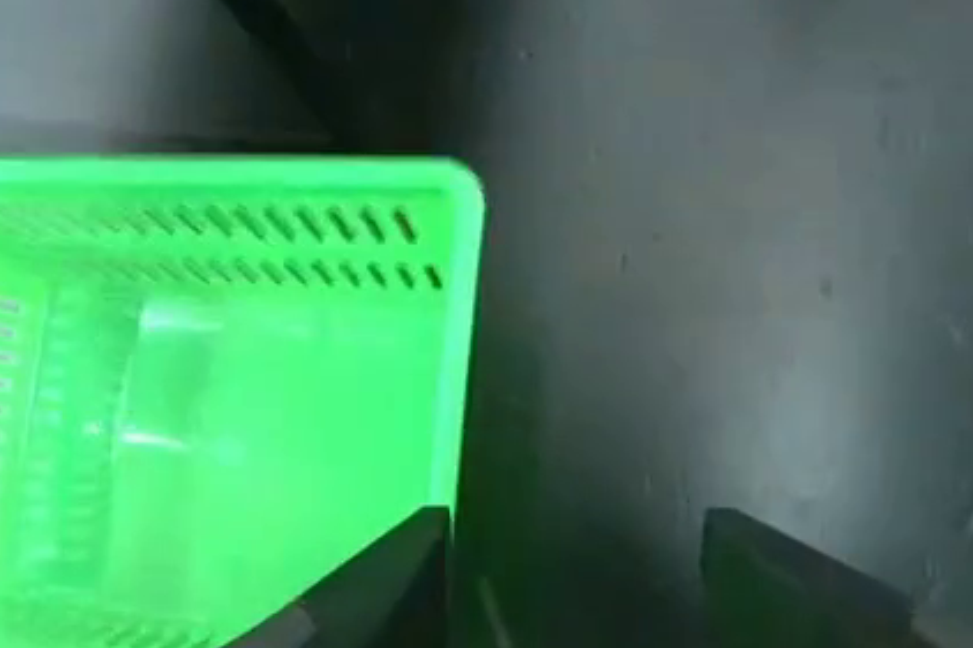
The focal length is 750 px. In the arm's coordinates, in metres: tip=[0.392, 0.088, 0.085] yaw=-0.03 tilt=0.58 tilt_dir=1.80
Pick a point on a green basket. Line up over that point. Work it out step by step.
Green basket: pixel (116, 425)
Going straight down, the gripper lands at: (608, 550)
Error right in the picture ≈ -0.137 m
Error up in the picture ≈ 0.035 m
Picture right, in the arm's axes = (cos(yaw), sin(yaw)) = (cos(-0.03), sin(-0.03)) = (1.000, -0.030)
Picture up, in the arm's axes = (-sin(yaw), cos(yaw)) = (0.030, 1.000)
Move = error right × picture right + error up × picture up = -0.137 × (1.000, -0.030) + 0.035 × (0.030, 1.000) = (-0.136, 0.039) m
Target = tip + move = (0.392, 0.088) + (-0.136, 0.039) = (0.256, 0.127) m
Distance to move = √((-0.136)² + 0.039²) = 0.141 m
Lined up before moving (within 0.02 m)? 0.141 ≥ 0.02, so no
